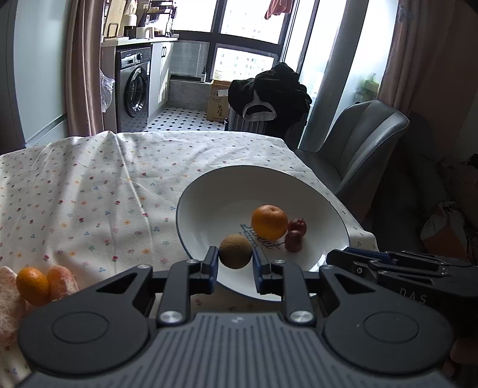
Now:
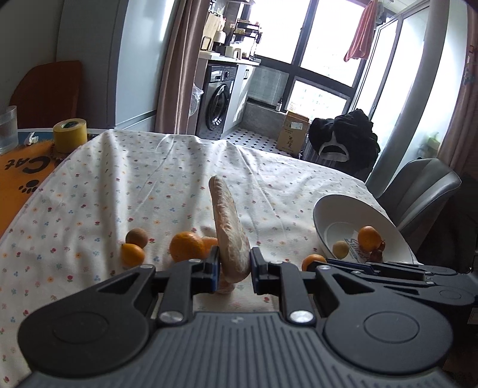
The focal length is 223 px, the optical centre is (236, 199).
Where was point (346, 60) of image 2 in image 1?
[267, 17]
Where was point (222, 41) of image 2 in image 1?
[133, 24]
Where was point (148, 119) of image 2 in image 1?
[60, 124]
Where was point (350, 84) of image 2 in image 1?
[276, 41]
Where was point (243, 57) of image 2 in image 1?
[159, 35]
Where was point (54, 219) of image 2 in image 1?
out of view
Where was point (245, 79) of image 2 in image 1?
[163, 57]
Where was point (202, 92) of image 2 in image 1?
[113, 81]
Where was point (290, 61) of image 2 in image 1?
[209, 30]
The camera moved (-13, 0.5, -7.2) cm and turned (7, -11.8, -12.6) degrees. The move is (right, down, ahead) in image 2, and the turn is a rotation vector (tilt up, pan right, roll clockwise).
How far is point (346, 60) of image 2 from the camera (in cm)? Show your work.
Match in image 1: (267, 17)
Lens distortion: too large to triangulate
Depth by eye: about 169.5 cm
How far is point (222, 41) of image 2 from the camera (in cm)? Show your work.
Match in image 1: (133, 24)
Lens distortion: too large to triangulate
Depth by eye: about 174.2 cm
